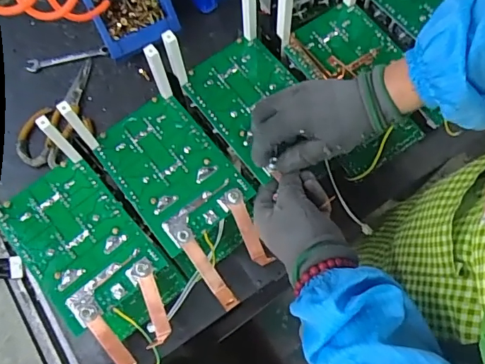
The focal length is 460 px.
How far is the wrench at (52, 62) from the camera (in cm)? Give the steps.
Opposite edges: (25, 67), (108, 52)
Physical size across the view ~ 13.1 cm
Size in pixels = sqrt((108 - 25)**2 + (67 - 52)**2) = 84 px
Depth = focal length * physical size / size in pixels = 460 * 13.1 / 84 = 71.7 cm
